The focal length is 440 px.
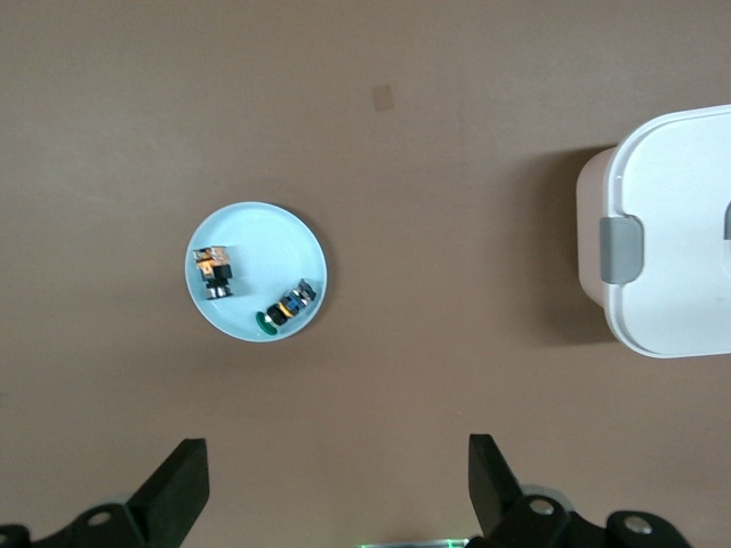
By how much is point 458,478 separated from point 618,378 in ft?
0.86

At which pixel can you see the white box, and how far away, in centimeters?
(675, 228), 40.0 centimeters

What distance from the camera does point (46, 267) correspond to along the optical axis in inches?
23.53

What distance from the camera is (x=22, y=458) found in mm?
660

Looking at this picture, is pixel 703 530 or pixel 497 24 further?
pixel 703 530

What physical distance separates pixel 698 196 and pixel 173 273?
1.959 ft

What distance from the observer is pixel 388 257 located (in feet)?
1.89

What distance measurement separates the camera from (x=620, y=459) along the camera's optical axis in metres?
0.62

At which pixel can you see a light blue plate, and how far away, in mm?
(259,224), 573 mm

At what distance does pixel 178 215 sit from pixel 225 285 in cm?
11.3

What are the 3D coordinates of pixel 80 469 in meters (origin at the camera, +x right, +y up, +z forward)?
(-0.435, -0.287, 0.660)

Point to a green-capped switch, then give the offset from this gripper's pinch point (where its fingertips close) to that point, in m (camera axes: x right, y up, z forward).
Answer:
(286, 309), offset (-0.094, 0.023, 0.391)

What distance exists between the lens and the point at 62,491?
2.195ft

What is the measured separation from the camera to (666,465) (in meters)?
0.62

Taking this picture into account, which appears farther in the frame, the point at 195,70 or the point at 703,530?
the point at 703,530

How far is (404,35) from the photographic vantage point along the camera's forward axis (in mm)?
521

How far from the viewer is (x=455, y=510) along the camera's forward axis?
0.65m

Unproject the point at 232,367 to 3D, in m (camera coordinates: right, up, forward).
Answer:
(-0.191, -0.123, 0.617)

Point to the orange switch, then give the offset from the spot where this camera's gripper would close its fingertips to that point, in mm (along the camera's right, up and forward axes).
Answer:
(225, 274), offset (-174, 68, 405)

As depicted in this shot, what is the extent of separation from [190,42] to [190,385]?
44.9 centimetres

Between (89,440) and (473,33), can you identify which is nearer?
(473,33)
